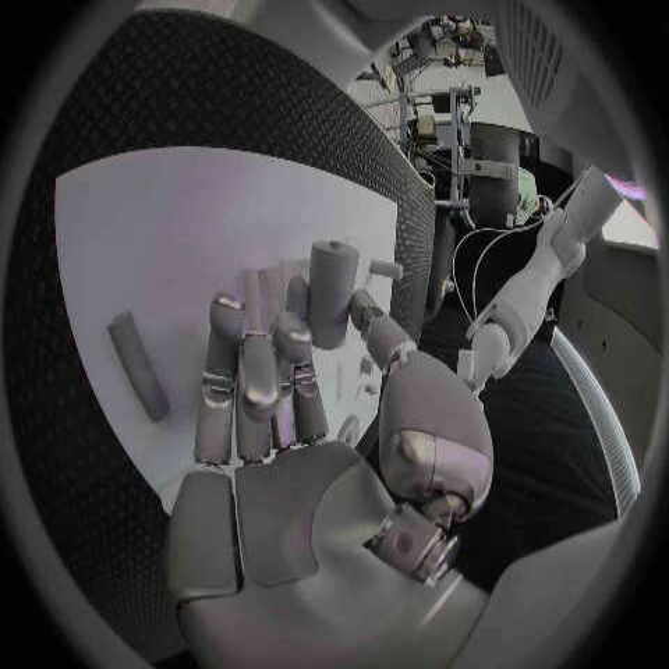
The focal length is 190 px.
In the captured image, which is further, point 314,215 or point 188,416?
point 314,215

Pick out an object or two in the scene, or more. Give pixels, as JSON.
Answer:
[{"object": "grey bar", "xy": [137, 365]}, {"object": "grey cylindrical peg", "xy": [332, 289]}]

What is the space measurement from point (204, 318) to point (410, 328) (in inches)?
20.77

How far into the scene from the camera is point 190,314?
95 millimetres

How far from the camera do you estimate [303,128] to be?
123mm

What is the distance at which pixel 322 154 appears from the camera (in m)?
0.146

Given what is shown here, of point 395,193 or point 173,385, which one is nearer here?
point 173,385

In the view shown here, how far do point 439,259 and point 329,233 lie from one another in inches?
50.41

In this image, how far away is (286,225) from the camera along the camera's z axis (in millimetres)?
135

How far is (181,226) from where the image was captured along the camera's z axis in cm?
8.0

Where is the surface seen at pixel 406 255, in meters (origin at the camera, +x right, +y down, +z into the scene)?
(0.167, -0.136, 0.374)

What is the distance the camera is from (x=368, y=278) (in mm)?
246

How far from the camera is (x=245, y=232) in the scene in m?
0.112

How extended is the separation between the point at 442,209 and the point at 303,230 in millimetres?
1303

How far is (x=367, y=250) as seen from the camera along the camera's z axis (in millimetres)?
230

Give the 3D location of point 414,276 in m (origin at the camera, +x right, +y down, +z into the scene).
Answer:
(0.227, -0.121, 0.459)

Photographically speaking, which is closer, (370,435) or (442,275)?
(370,435)

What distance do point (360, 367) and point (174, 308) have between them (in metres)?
0.253
